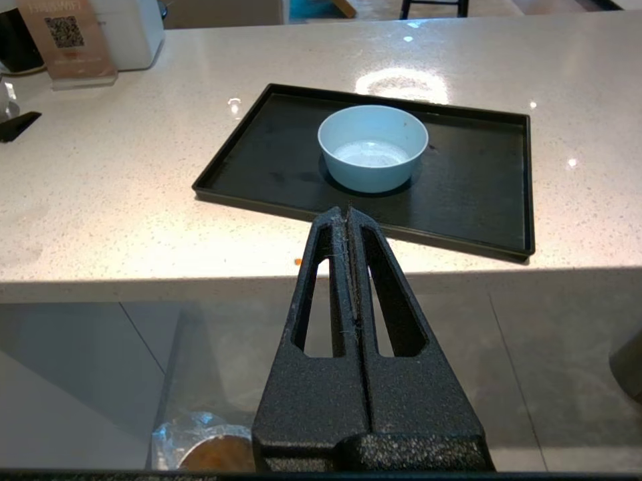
Along the viewing direction, how far away is the surface at 284,112?
A) 323.6 centimeters
B) 104.4 centimeters
C) 183.8 centimeters
D) 59.3 centimeters
=> D
depth from camera for the trash bin located at 199,443
A) 243.4 centimeters
B) 79.6 centimeters
C) 139.2 centimeters
=> B
How far off is the surface at 520,437 from whoever took this picture?
A) 20.5 centimeters
B) 61.8 centimeters
C) 35.6 centimeters
D) 107.4 centimeters
=> D
I want to know how far the black tray located at 480,187 is from the camera.
A) 30.2 centimeters
B) 48.9 centimeters
C) 18.7 centimeters
D) 79.1 centimeters
=> B
How far from the camera would you say the surface at 168,121 is?
A) 35.6 centimeters
B) 59.0 centimeters
=> B
What distance separates the dish located at 373,147 from the trash bin located at 199,443?
A) 219.5 centimeters
B) 96.1 centimeters
C) 145.2 centimeters
D) 63.6 centimeters
=> D
